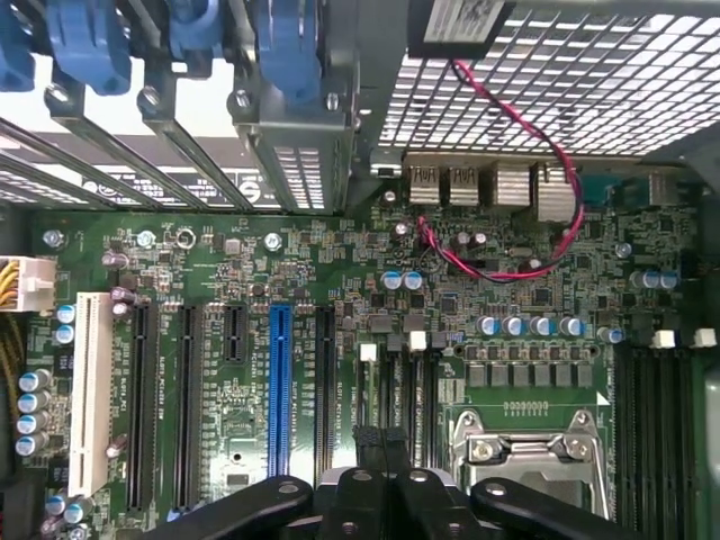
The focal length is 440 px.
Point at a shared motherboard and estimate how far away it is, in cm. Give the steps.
Pixel: (263, 336)
Edges: (36, 376), (663, 347)
Size in pixels = √((663 − 36)² + (376 − 347)²) = 628 px
Real size ≈ 28.5 cm
Depth = focal length × real size / size in pixels = 440 × 28.5 / 628 = 20.0 cm
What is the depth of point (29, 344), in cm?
20.0
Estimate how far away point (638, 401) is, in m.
0.21
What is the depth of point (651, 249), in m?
0.22
